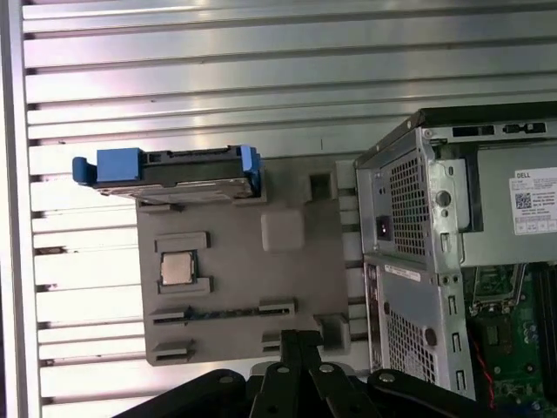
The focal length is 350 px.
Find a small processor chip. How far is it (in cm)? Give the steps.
Pixel: (177, 267)
Edge pixels: (161, 268), (194, 268)
Size in the image = 194 − 161 = 33 px
Actual size ≈ 3.4 cm
Distance from the camera = focal length × actual size / size in the image = 350 × 3.4 / 33 = 36.1 cm
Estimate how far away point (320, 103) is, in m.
0.384
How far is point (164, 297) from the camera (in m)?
0.360
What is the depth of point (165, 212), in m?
0.366
